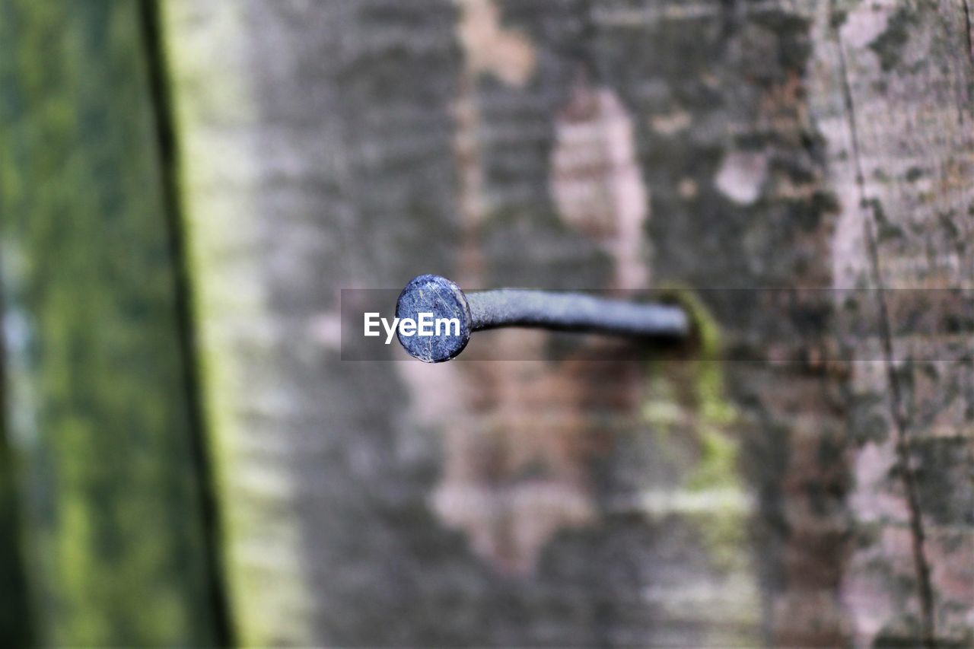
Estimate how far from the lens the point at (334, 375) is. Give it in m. 0.191 m
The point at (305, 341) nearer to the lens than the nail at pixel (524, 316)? no
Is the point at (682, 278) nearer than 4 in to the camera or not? no
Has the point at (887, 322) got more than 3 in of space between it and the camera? yes
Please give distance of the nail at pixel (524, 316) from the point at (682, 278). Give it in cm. 3.6 cm
